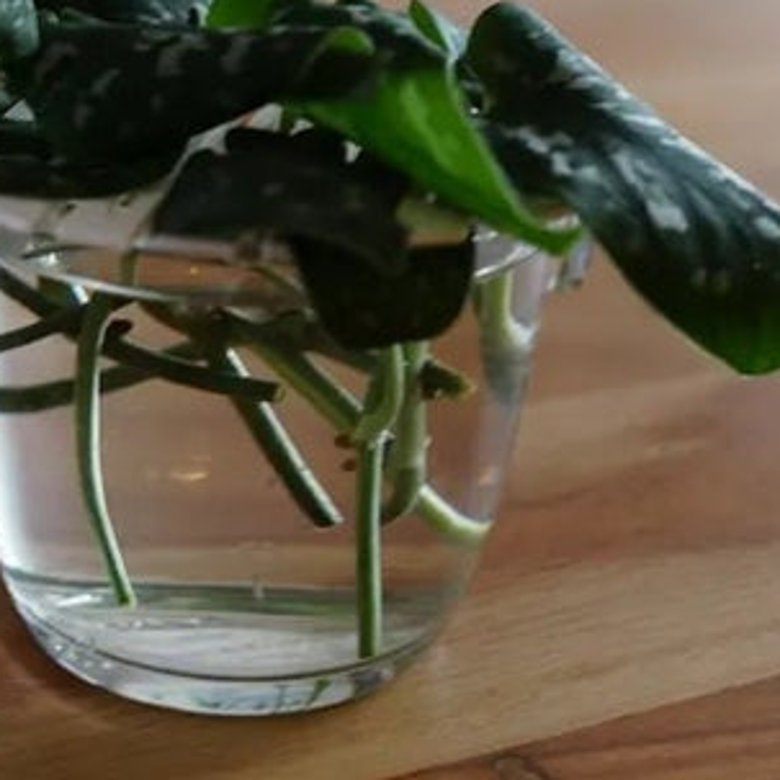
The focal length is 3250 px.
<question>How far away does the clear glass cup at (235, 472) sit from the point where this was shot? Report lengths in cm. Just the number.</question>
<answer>52.1</answer>
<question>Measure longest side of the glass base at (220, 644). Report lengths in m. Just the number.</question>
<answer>0.063</answer>
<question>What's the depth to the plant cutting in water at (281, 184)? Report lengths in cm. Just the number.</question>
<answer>46.4</answer>
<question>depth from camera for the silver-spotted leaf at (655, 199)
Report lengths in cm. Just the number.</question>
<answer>47.3</answer>
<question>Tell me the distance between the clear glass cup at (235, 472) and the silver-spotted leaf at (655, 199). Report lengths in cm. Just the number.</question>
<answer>8.8</answer>
